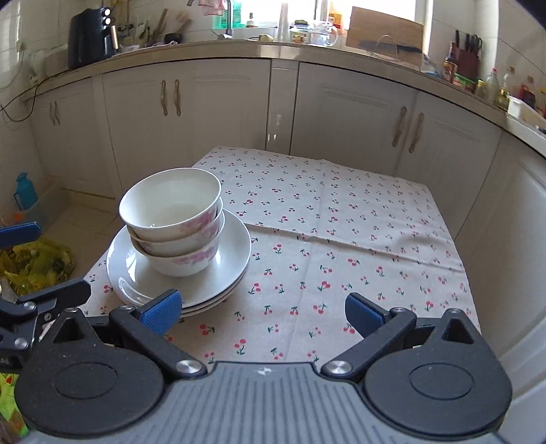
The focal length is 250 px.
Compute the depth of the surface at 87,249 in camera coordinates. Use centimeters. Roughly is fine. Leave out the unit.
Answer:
106
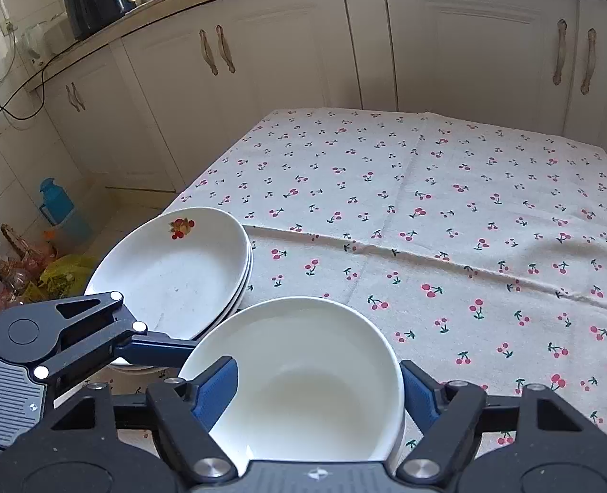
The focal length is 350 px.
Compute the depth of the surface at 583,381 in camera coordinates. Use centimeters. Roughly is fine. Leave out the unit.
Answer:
18
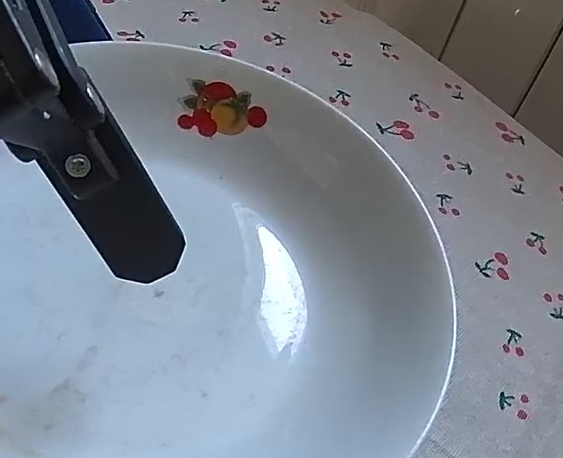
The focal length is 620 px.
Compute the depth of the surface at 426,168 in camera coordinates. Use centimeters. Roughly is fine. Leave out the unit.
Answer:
26
